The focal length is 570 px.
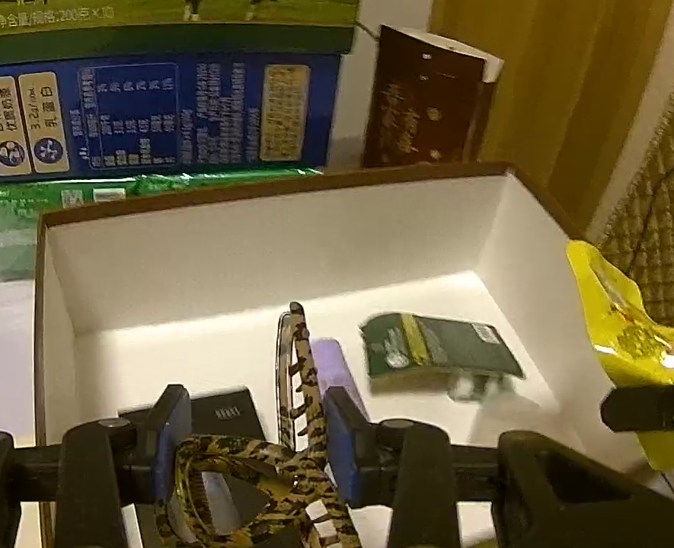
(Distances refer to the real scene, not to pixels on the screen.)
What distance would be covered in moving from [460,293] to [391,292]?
0.210ft

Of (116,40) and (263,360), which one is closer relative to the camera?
(116,40)

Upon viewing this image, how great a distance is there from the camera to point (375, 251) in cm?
43.7

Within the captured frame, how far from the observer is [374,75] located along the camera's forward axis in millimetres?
504

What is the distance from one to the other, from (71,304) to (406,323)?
246 millimetres

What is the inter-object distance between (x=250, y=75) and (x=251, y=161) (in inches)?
2.73

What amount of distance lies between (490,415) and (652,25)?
2.462 ft

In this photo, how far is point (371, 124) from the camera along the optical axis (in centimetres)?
53.8

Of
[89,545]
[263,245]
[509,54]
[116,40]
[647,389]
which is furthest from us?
[509,54]

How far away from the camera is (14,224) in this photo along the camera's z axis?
1.239 ft

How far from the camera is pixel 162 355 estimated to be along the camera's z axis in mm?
395

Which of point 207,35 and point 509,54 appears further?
point 509,54

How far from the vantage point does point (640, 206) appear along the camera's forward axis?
0.857 meters

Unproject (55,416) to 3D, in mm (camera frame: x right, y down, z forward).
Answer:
(-138, 72, 251)

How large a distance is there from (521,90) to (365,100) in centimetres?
28.7

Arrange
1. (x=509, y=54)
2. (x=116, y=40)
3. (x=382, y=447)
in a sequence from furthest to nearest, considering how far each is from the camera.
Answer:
(x=509, y=54)
(x=116, y=40)
(x=382, y=447)

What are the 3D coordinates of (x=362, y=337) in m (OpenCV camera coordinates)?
(0.019, 0.047, 0.424)

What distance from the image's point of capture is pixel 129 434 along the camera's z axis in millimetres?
100

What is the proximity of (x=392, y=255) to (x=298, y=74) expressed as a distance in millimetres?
162

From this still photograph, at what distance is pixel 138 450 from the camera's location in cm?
9.8

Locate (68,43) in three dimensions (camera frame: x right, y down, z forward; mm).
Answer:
(-161, -143, 302)

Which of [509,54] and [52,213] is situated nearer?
[52,213]

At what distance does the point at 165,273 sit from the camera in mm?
379
